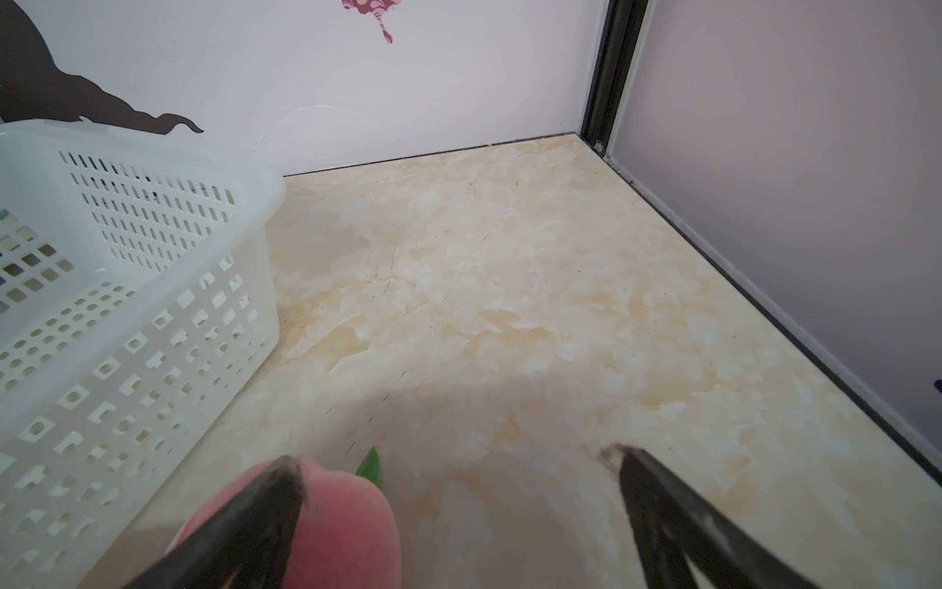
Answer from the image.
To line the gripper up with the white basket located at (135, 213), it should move 23.2 cm to the left and 2.6 cm up.
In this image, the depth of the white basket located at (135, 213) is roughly 23.3 cm.
